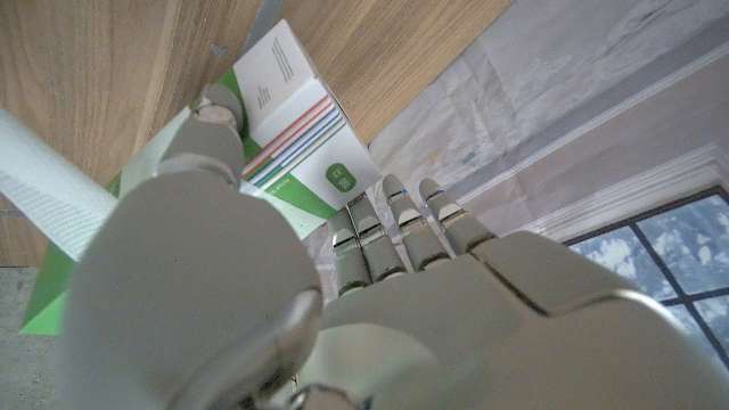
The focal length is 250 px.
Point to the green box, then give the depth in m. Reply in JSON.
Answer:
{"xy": [289, 108], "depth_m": 0.102}

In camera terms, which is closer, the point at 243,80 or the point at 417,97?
the point at 243,80

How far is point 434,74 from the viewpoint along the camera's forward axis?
0.422 metres

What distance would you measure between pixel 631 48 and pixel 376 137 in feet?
1.155

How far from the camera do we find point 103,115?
12.81 inches

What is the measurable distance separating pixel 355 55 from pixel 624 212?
1.133 feet

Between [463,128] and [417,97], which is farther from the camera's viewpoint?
[417,97]

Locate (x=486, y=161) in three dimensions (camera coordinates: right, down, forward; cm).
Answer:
(17.3, -6.3, 34.2)

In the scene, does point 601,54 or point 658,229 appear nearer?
point 658,229

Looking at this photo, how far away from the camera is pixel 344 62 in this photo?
357mm

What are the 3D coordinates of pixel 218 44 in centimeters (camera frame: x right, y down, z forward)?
(-16.4, -17.9, 29.5)

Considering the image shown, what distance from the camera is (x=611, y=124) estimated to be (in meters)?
0.257

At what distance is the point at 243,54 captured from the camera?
12.25 inches

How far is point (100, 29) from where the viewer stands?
254 mm

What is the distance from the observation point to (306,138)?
11.2 centimetres

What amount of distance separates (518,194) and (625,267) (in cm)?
11.2

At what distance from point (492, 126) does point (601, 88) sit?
10.9 cm

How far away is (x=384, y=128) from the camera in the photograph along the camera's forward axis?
0.496 m
